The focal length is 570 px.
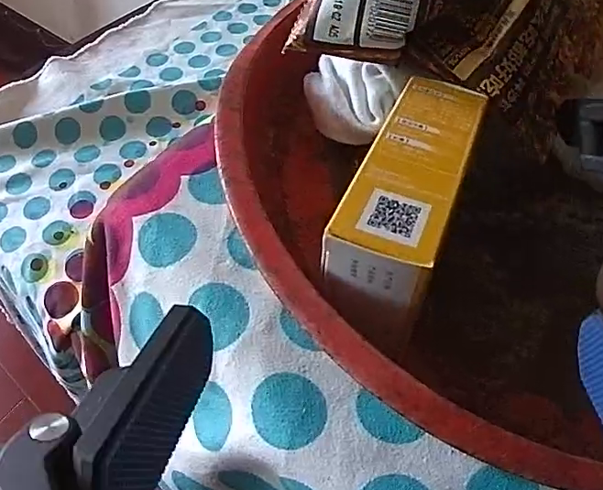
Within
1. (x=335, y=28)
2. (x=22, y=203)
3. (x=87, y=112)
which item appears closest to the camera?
(x=335, y=28)

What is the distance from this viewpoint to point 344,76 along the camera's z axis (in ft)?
0.722

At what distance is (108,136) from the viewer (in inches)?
18.49

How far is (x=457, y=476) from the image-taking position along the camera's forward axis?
0.155m

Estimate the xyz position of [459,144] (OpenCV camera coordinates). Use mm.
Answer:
(50, -32, 171)

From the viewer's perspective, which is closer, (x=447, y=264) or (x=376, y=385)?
(x=376, y=385)

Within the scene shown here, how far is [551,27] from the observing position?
0.594ft

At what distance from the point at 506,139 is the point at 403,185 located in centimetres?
6.8

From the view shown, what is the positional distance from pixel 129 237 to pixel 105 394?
5.27 inches

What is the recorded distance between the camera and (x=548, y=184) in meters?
0.230

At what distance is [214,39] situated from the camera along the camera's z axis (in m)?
0.572

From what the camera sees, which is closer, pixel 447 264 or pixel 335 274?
pixel 335 274

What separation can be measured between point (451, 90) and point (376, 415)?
114 millimetres

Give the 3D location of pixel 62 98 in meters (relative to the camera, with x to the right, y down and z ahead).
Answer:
(-0.233, -0.130, 0.493)

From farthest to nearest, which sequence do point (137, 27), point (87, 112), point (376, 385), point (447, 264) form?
point (137, 27) > point (87, 112) > point (447, 264) > point (376, 385)

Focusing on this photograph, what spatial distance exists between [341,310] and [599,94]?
0.132 metres

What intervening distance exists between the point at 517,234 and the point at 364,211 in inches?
3.64

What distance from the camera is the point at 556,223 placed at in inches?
8.55

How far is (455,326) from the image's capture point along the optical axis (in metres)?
0.188

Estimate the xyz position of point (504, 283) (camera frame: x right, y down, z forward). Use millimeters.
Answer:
(74, 16, 199)

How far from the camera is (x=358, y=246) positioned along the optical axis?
14.6 centimetres

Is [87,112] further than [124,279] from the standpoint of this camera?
Yes

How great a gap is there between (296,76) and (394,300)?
151 mm
